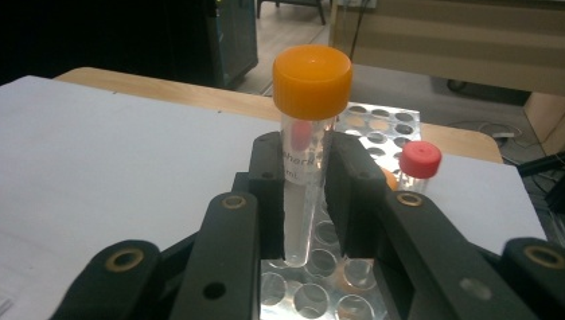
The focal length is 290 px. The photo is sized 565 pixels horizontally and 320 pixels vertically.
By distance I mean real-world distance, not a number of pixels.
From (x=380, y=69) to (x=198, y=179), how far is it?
87.76 inches

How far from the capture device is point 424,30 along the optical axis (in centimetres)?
127.3

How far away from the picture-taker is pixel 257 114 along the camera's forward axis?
48.1 cm

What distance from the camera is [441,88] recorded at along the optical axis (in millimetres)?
2039

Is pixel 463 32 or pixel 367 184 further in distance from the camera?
pixel 463 32

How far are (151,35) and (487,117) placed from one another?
1.908 meters

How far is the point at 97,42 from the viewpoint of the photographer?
46.12 inches

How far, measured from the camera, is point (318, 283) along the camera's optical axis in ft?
0.540

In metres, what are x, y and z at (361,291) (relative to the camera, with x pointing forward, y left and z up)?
(0.161, -0.044, -0.073)

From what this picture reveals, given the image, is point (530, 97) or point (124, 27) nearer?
point (124, 27)

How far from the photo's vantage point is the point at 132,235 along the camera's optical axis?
275mm

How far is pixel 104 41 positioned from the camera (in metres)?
1.199

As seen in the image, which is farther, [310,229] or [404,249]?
[310,229]

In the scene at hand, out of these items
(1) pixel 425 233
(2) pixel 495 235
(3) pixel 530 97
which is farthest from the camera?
(3) pixel 530 97

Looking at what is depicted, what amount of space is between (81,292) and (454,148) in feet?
1.513

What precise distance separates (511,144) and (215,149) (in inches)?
68.81

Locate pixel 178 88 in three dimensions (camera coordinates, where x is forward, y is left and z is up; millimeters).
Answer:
(554, 197, 136)

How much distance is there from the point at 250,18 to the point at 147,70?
0.793 metres

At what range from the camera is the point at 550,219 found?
46.52 inches

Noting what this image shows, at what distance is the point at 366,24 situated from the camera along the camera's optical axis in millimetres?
1319

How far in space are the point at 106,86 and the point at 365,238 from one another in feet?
2.008

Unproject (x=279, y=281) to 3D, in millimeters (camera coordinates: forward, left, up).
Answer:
(166, 2, -69)

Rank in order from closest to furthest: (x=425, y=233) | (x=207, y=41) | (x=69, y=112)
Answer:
(x=425, y=233)
(x=69, y=112)
(x=207, y=41)
